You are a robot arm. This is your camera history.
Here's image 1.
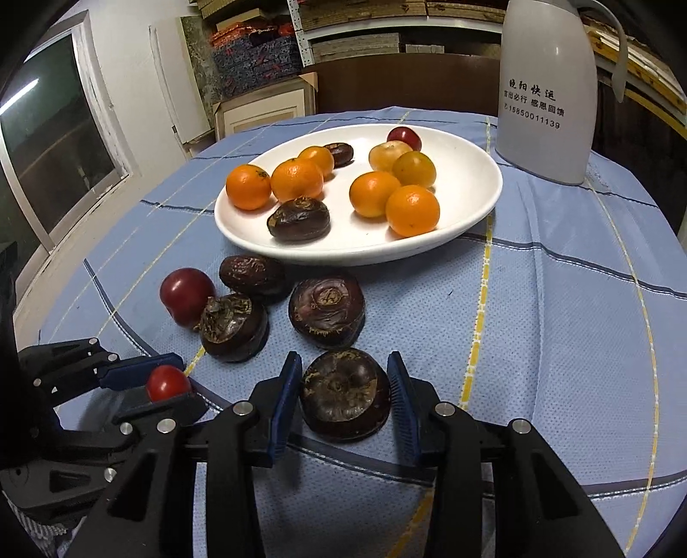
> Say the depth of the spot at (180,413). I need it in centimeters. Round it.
It's roughly 11cm from the lens.
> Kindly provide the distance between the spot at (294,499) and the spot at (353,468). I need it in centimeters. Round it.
I get 3cm.
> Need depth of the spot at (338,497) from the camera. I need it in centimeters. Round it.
The spot at (338,497) sits about 9cm away.
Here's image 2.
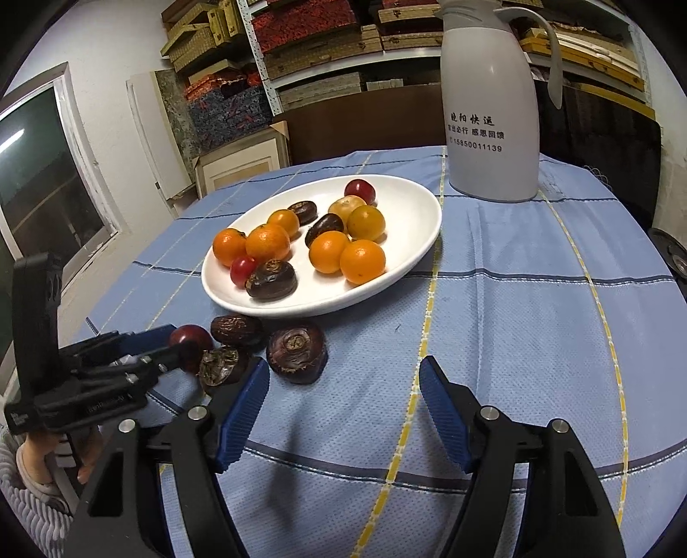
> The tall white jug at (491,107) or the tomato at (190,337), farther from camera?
The tall white jug is deeper.
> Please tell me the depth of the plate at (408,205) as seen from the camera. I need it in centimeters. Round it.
It's roughly 28cm from the lens.
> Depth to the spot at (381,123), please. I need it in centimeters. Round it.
Close to 93cm.
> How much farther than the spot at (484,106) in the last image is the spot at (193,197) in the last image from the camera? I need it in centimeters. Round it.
It's 113cm deeper.
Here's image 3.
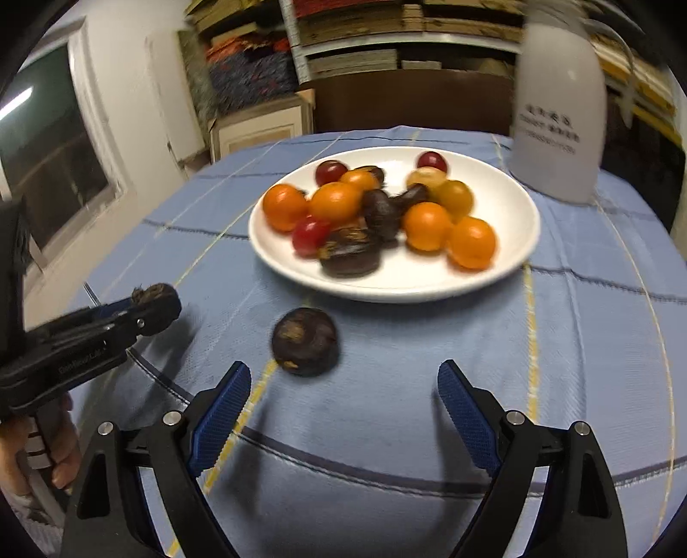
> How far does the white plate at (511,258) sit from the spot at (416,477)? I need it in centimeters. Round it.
Roughly 14cm.
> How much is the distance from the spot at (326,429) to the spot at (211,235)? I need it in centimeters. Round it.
About 26cm apart.
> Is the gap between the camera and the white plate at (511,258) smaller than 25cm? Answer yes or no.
Yes
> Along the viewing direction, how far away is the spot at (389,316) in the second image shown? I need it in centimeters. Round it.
That's 20cm.
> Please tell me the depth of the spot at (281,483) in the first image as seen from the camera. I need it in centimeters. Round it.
Estimated at 10cm.
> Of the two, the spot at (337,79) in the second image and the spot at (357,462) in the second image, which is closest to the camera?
The spot at (357,462) in the second image sits closer.
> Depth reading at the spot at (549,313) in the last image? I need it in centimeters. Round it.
14cm from the camera.
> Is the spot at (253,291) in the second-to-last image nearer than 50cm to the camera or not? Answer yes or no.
Yes
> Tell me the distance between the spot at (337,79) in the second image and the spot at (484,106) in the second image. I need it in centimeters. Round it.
Looks like 100cm.
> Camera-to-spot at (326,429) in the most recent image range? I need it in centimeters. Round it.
12cm or so.
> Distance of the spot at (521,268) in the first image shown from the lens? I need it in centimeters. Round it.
Around 15cm.
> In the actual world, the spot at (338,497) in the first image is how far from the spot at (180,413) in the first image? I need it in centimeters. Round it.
The distance is about 9cm.
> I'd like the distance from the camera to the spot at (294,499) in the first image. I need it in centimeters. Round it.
Roughly 9cm.
